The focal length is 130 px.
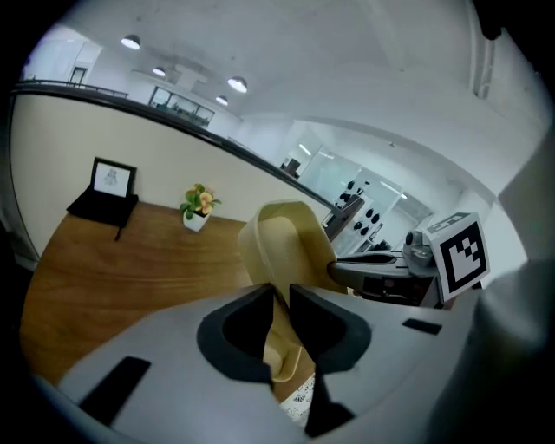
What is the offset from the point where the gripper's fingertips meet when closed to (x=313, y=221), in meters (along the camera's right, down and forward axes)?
(0.037, -0.052, 0.064)

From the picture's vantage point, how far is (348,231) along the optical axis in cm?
315.0

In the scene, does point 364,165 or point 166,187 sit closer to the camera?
point 166,187

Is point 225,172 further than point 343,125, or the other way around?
point 343,125

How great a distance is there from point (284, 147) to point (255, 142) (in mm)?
1445

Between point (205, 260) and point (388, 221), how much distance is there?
19.778ft

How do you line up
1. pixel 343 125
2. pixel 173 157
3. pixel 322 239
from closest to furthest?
pixel 322 239 < pixel 173 157 < pixel 343 125

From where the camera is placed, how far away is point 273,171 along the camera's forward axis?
54.9 centimetres

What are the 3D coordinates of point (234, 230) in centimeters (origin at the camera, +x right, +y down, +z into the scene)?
(-18.4, 3.8, 51.3)

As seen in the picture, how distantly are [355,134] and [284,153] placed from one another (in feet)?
7.266

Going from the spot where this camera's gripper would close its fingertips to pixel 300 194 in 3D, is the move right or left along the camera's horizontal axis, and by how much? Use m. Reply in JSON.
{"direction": "right", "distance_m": 0.103}

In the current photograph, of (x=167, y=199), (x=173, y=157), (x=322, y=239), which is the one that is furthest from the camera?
(x=167, y=199)

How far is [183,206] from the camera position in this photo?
32.7 centimetres

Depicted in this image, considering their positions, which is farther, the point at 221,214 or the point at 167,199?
the point at 221,214

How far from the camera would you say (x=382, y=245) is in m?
4.427

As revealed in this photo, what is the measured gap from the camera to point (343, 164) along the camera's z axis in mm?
3489

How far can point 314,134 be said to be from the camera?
3449 millimetres

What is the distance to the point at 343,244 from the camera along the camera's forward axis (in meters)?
3.183

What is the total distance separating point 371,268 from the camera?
127 mm

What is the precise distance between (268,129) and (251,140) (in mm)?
905

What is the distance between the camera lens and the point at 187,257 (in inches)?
11.69

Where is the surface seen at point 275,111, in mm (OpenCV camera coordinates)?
(-127, -2986, 2960)

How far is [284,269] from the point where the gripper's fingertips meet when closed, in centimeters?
4.4

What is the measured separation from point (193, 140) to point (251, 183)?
0.261m

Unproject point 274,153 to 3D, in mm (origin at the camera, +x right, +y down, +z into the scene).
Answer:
(-139, -1695, 3097)

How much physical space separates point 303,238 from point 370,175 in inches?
150.11

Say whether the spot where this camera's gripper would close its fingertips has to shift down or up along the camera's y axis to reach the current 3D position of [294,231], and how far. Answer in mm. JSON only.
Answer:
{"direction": "up", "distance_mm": 39}
